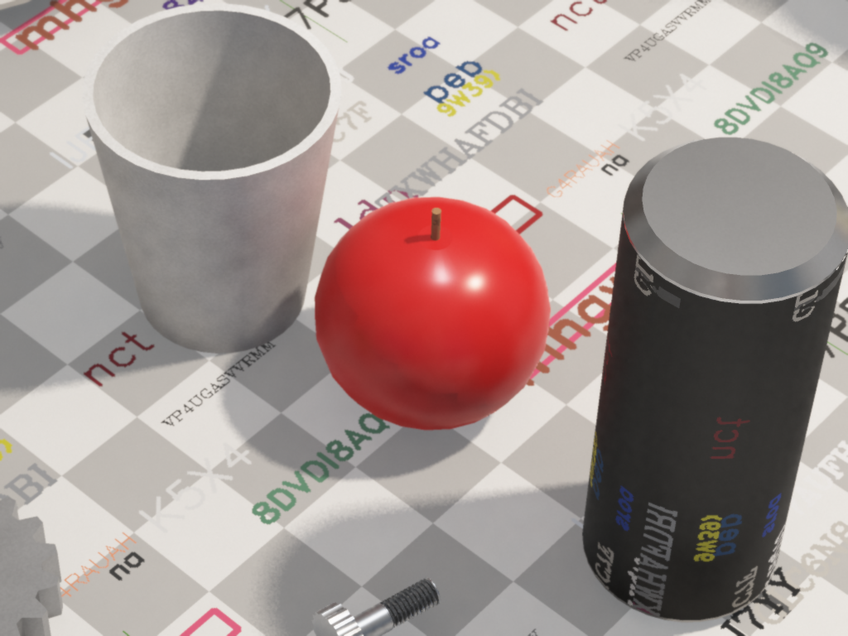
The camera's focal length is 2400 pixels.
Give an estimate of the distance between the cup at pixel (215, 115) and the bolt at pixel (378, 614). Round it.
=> 0.16 meters
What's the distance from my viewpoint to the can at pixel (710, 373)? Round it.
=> 0.56 meters
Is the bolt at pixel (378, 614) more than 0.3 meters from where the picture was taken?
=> Yes
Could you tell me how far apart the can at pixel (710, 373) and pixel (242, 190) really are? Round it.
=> 0.15 meters
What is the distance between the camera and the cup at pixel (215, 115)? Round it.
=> 0.70 meters
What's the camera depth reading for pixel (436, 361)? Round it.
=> 0.64 meters
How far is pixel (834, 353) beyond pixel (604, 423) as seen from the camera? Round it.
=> 0.10 meters
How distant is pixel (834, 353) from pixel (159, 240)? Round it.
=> 0.20 meters
